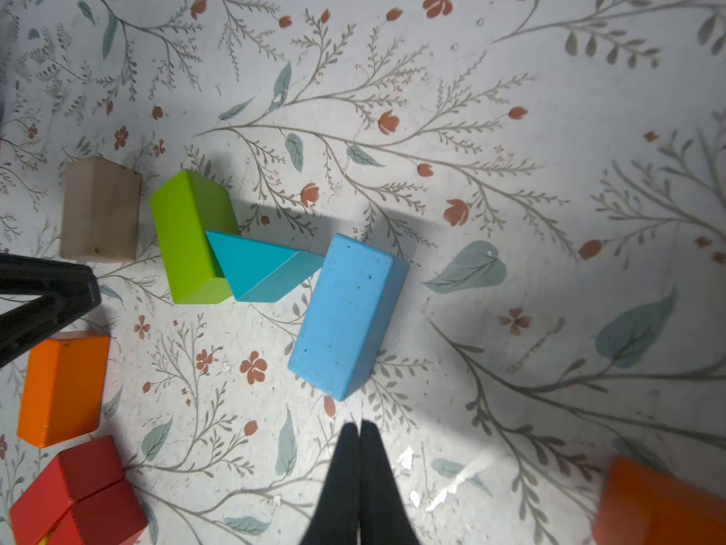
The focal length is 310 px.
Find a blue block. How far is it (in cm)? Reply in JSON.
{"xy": [359, 284], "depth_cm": 12.1}
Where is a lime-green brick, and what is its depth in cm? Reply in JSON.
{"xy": [190, 205], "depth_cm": 15.5}
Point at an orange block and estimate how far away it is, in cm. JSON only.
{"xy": [60, 413], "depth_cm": 18.6}
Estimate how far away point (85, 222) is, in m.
0.19
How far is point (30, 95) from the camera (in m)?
0.29
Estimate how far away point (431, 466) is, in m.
0.13
